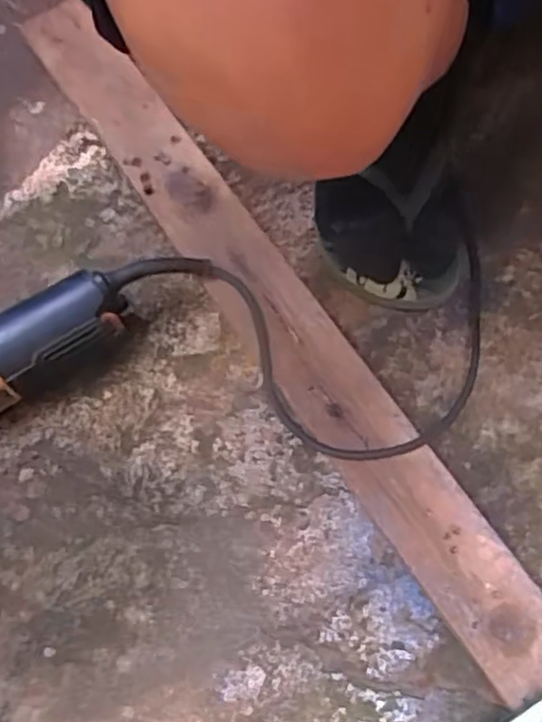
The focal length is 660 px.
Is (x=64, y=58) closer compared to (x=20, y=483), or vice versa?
(x=20, y=483)

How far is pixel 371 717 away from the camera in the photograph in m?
0.392

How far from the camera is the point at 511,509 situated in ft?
1.412

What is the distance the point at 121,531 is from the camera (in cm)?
47.6

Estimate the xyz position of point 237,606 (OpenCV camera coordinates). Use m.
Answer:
(-0.020, 0.169, 0.438)

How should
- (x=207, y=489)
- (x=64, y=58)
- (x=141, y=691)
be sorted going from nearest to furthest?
(x=141, y=691), (x=207, y=489), (x=64, y=58)

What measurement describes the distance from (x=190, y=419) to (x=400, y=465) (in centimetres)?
16.1

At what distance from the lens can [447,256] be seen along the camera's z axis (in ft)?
1.610

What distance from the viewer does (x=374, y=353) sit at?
49.5 cm

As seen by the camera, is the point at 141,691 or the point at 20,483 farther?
the point at 20,483

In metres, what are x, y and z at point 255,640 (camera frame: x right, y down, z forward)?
(-0.008, 0.189, 0.427)

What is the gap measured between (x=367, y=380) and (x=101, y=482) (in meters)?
0.206

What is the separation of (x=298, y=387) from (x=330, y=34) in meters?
0.320

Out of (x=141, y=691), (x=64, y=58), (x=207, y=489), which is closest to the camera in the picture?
(x=141, y=691)

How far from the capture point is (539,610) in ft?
1.259

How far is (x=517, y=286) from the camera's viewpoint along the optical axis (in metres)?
0.499

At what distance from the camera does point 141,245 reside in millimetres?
571

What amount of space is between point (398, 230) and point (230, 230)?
0.449 ft

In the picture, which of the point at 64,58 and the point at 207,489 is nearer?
the point at 207,489

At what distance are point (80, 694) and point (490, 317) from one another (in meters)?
0.391

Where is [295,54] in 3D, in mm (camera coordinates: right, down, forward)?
(9, -75, 177)

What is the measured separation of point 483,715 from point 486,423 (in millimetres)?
198

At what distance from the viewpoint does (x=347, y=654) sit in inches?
16.20
